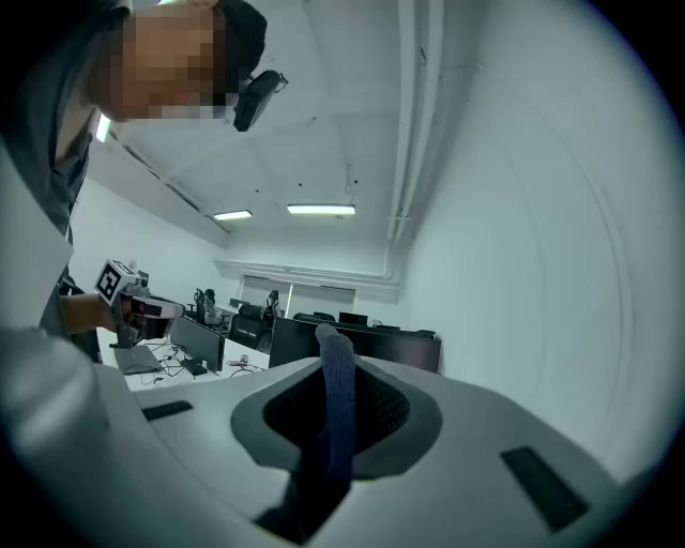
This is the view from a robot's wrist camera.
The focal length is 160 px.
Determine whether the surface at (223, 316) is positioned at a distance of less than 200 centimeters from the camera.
no

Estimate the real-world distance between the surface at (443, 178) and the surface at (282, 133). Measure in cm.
It's about 200.9 centimeters.

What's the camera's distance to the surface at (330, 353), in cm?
About 9.0 centimeters from the camera.

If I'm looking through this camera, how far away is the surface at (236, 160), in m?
1.969 meters or so.

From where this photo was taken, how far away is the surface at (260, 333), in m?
About 1.632 meters from the camera.

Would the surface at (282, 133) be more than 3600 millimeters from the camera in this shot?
no

